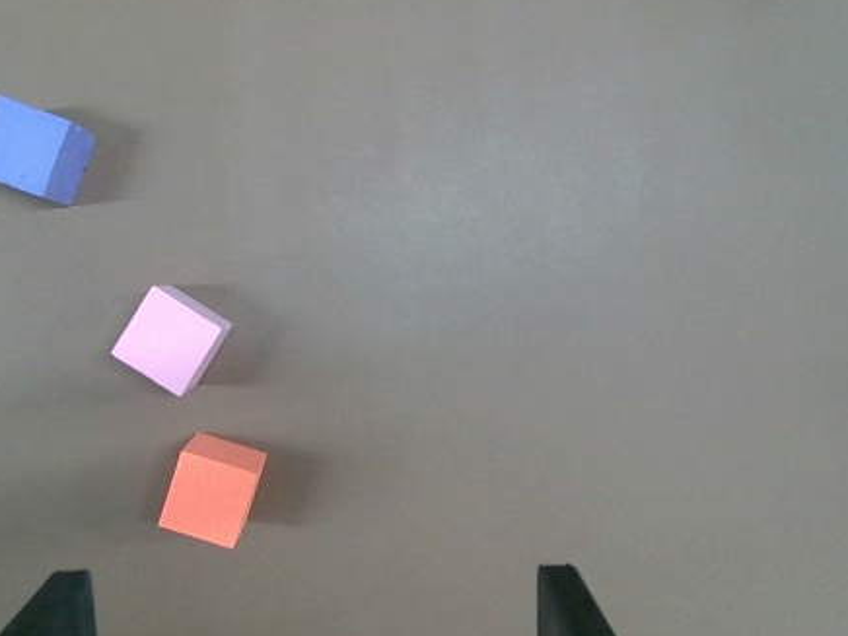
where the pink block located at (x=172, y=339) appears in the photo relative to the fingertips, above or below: Above.
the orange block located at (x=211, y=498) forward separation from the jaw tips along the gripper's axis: 38 cm.
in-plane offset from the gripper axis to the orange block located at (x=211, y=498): 10 cm left and 13 cm down.
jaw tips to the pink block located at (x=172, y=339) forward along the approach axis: 39 cm.
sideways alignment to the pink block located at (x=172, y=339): 13 cm left.
